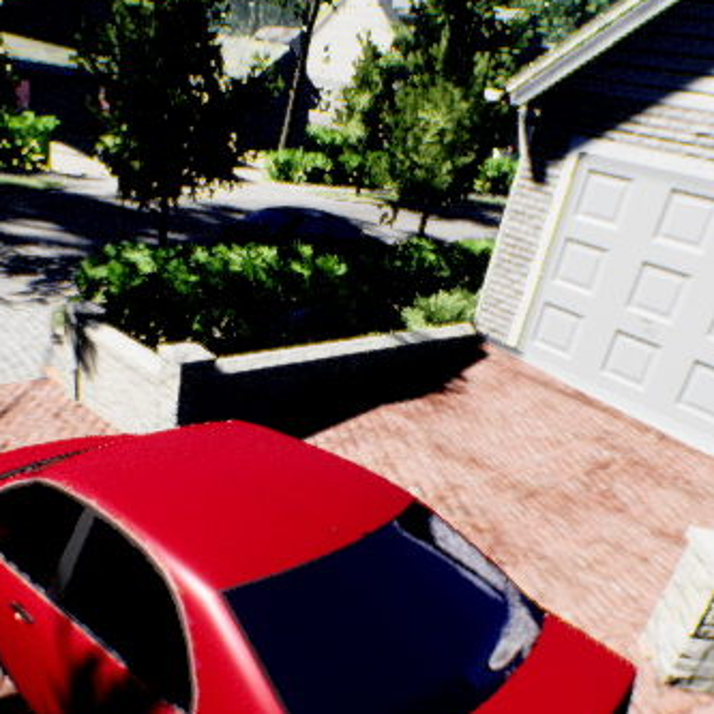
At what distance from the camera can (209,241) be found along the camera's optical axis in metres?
19.6

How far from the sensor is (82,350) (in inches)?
345

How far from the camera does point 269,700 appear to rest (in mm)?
2296

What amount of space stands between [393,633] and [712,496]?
6224 millimetres

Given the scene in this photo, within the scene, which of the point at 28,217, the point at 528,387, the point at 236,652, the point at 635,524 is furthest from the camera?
the point at 28,217

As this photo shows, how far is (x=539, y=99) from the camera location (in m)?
9.91

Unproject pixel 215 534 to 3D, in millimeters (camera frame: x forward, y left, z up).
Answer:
(2850, 612, -767)

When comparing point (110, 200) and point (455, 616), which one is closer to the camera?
point (455, 616)

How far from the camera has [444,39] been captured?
17.9 metres

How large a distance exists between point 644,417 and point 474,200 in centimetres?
3070

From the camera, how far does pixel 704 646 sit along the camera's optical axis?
4.12m

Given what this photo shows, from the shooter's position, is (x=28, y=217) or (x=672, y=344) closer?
(x=672, y=344)

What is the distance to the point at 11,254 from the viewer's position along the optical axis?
15.0 m

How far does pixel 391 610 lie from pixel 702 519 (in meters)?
5.43

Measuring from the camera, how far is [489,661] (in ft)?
9.00

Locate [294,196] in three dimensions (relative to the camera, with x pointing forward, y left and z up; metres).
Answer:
(29.29, 2.70, 6.62)

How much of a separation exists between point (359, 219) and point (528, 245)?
684 inches

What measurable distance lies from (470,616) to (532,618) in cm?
39

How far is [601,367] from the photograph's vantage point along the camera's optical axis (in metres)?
9.79

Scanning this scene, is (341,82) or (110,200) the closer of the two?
(110,200)

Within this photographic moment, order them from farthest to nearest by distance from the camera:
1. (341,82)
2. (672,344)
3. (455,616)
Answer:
(341,82), (672,344), (455,616)

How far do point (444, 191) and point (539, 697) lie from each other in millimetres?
17016

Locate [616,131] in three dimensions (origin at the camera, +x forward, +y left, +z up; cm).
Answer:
(931, -325, 281)
